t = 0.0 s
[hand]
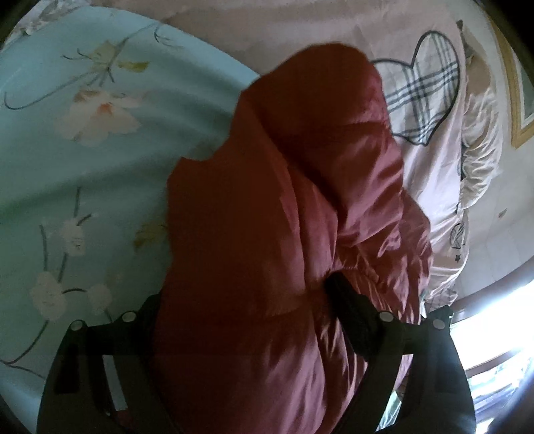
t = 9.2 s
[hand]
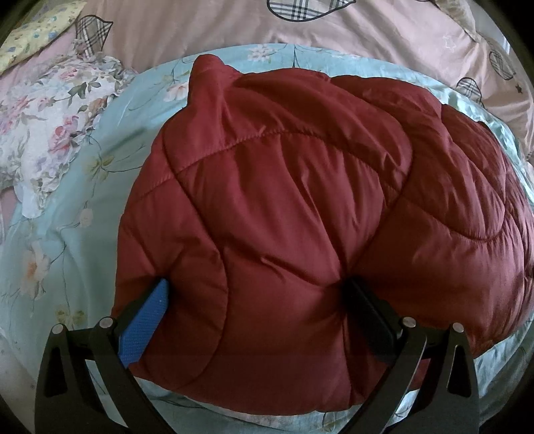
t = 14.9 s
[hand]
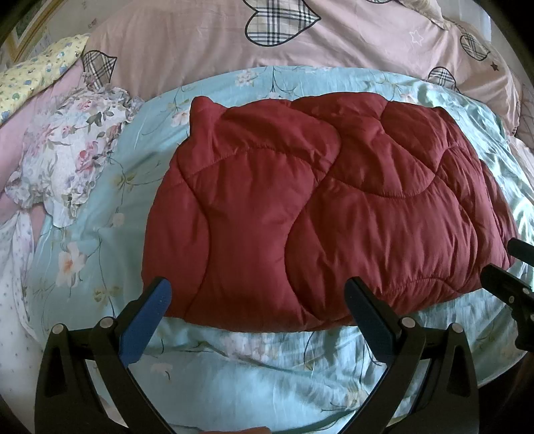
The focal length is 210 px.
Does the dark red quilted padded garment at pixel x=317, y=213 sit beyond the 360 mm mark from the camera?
no
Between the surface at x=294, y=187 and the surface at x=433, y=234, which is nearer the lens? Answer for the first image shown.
surface at x=294, y=187
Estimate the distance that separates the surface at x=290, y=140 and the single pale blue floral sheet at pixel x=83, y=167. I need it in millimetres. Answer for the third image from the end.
133
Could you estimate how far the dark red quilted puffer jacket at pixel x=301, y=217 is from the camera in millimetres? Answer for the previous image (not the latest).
102
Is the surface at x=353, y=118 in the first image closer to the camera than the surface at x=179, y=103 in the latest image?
yes
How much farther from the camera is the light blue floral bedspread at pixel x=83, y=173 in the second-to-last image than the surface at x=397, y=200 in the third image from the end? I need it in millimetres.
124
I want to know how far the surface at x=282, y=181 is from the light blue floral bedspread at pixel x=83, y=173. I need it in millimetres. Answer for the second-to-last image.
351
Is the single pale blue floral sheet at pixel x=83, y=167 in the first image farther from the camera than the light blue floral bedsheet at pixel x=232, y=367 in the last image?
no
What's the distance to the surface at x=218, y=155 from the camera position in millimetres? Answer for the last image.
209
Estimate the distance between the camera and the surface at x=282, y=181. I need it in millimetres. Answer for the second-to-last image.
107
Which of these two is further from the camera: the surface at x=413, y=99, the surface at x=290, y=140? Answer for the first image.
surface at x=413, y=99
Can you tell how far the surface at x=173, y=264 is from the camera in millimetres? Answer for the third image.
165
